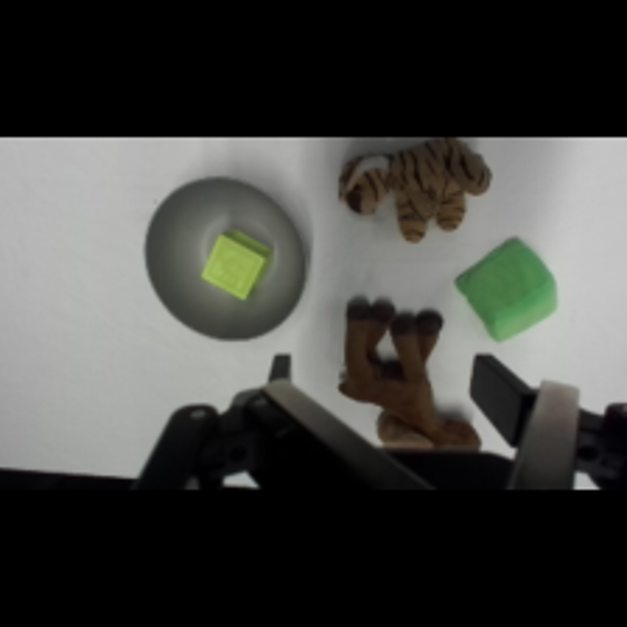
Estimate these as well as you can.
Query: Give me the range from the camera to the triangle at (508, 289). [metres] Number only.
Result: 0.36
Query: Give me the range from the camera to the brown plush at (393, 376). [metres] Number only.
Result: 0.41
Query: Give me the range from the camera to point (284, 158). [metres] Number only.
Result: 0.38
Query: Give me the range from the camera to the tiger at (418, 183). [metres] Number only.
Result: 0.32
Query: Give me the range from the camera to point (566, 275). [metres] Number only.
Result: 0.40
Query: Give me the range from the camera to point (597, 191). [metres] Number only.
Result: 0.36
